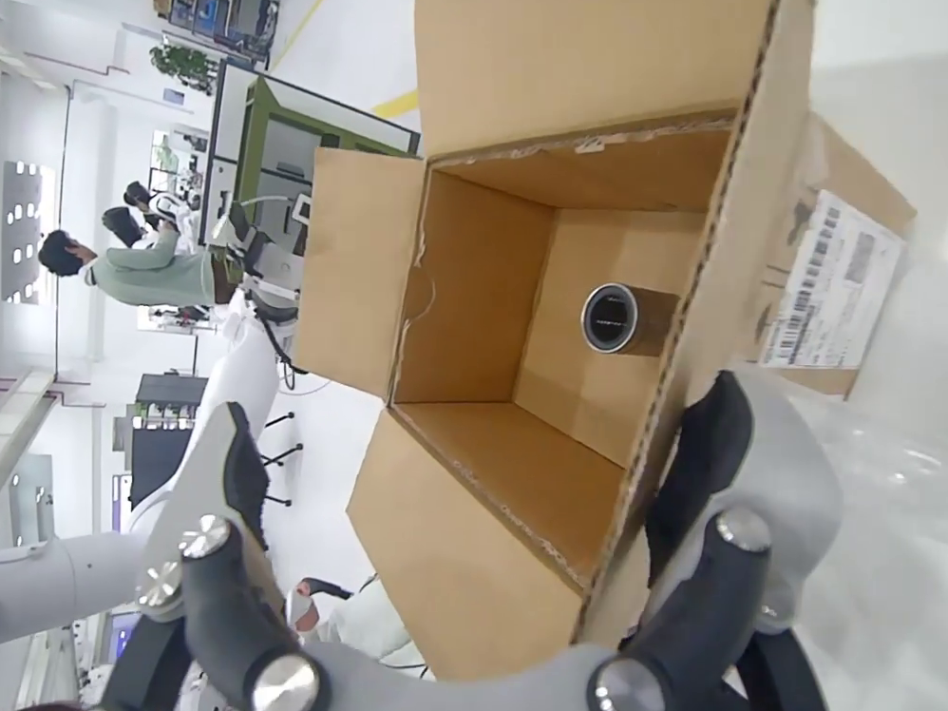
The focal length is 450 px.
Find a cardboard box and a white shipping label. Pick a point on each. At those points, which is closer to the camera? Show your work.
Cardboard box: at (815, 242), depth ≈ 17.6 cm
White shipping label: at (844, 267), depth ≈ 19.9 cm
Comparison: 17.6 < 19.9
Answer: cardboard box
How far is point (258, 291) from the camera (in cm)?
48.2
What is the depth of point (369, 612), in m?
0.977
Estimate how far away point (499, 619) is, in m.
0.274
